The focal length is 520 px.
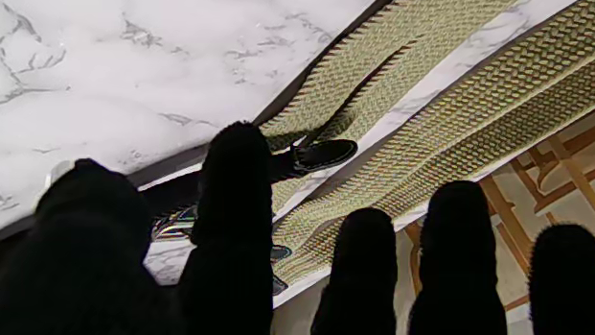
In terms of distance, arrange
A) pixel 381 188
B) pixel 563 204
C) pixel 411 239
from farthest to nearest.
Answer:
pixel 411 239, pixel 563 204, pixel 381 188

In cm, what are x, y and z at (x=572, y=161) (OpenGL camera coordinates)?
(33.0, 0.7, -60.3)

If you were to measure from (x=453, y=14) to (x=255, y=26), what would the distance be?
9.6 centimetres

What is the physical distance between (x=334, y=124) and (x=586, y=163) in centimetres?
42.9

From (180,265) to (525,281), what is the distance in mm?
409

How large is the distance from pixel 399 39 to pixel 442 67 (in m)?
0.060

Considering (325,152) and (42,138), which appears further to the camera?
(325,152)

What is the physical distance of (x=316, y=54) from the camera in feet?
0.848

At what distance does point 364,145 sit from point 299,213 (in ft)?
0.299

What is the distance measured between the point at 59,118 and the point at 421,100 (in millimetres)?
208

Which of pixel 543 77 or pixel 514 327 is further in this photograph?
pixel 514 327

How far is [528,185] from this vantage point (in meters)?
0.633

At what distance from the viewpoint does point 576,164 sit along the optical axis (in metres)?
0.600

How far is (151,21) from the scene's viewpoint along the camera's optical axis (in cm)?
20.9

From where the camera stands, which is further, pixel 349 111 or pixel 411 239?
pixel 411 239

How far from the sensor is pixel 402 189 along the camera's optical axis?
408mm

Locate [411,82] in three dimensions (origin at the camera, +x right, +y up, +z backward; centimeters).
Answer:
(6.6, 4.9, -29.4)

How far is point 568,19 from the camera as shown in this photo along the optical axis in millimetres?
283

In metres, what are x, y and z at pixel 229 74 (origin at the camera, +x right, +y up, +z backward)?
(-0.032, 0.044, -0.253)

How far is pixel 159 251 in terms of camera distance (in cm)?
41.7

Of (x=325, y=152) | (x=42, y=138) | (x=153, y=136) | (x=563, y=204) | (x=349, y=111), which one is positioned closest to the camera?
(x=42, y=138)

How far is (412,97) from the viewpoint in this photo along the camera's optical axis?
325 mm

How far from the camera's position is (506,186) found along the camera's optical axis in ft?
2.142
